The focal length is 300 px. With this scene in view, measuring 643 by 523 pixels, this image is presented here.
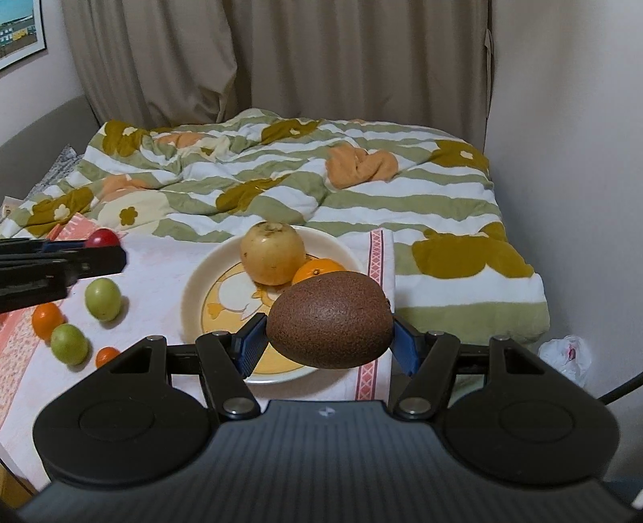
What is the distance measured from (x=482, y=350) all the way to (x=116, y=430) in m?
0.10

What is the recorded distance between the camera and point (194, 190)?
33.27 inches

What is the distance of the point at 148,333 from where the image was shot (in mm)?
297

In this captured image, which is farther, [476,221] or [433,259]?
[476,221]

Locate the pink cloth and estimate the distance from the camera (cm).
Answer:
[161,274], 36.6 cm

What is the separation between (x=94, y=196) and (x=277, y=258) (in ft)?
3.33

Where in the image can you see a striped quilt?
[281, 177]

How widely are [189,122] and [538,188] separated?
59.70 inches

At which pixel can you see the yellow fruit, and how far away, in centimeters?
(273, 252), 30.4 centimeters

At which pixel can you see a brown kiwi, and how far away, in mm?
[330,319], 116 mm

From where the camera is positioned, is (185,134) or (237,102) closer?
(185,134)

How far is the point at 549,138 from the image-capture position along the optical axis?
615 mm

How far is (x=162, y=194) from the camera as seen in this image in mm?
801

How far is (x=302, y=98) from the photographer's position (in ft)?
4.30

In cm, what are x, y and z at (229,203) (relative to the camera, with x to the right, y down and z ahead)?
(-26.1, -12.0, 78.1)

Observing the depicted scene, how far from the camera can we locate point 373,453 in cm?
4.3

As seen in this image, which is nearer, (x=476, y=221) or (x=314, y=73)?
(x=476, y=221)

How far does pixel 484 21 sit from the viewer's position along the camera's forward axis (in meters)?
0.81

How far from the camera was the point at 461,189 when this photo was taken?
749 millimetres

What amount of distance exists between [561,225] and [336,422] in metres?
0.81

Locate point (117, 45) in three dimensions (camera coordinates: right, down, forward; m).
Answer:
(-1.086, -1.059, 1.009)
